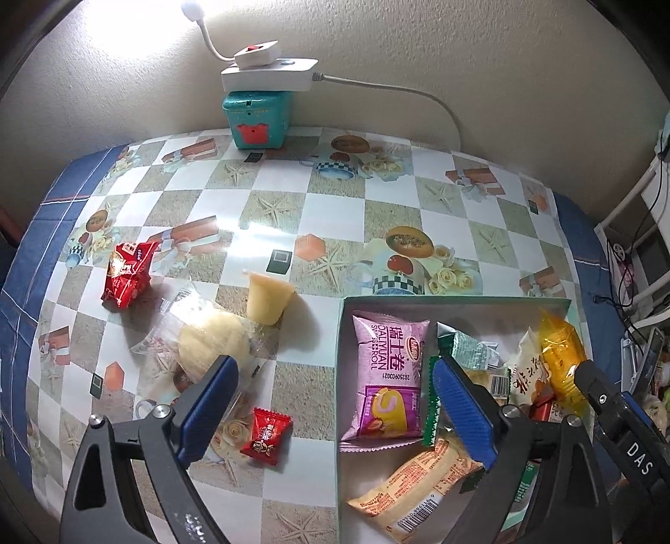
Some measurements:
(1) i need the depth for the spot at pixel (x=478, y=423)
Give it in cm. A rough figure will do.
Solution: 7 cm
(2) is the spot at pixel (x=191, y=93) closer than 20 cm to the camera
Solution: no
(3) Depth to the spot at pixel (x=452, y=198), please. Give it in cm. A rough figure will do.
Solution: 30 cm
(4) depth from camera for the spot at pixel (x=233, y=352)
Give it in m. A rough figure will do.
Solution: 0.17 m
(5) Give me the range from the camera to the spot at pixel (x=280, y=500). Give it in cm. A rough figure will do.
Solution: 15 cm
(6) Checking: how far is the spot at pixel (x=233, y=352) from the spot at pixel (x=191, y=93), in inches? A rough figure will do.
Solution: 16 in
